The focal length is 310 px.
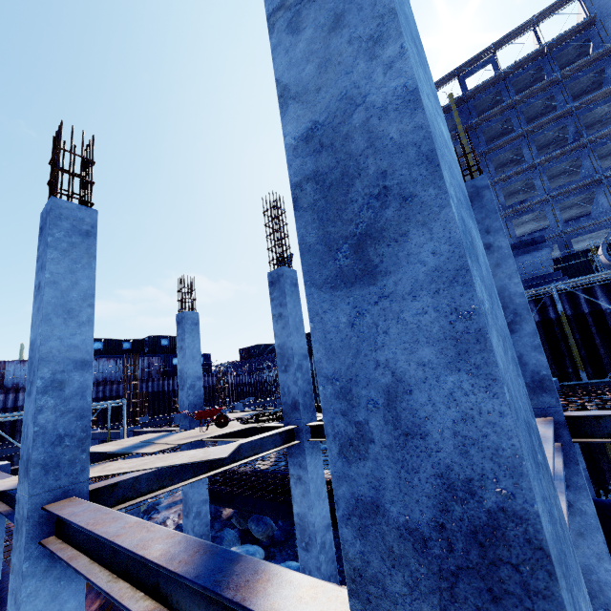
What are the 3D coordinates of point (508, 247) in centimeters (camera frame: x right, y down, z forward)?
(340, -97, 512)

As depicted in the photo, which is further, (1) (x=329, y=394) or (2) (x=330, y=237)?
(2) (x=330, y=237)

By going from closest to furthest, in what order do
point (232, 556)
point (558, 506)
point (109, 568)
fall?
1. point (558, 506)
2. point (232, 556)
3. point (109, 568)

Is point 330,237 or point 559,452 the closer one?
point 330,237

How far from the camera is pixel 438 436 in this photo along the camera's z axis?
2.93ft

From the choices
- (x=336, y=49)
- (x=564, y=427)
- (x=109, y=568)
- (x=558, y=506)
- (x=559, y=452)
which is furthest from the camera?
(x=564, y=427)

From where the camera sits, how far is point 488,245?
5305 mm

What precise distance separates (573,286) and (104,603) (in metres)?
18.8

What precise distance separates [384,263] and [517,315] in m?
5.01

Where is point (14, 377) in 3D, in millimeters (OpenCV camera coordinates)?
(-20830, 5165, 21891)

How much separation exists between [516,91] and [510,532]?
51606 mm

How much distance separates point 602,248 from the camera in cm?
1171

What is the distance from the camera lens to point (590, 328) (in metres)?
11.3

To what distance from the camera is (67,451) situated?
3.92m

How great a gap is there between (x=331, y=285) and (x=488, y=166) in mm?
43660

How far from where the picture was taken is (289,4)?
1532 mm

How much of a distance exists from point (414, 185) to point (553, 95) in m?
47.9

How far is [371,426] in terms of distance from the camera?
1.02 meters

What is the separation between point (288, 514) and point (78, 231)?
982 cm

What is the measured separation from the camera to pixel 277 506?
10.2 m

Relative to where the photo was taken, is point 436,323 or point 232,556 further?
point 232,556

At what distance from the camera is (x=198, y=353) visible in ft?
37.1

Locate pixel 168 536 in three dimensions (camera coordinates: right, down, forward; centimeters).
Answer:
(-105, 177, 235)
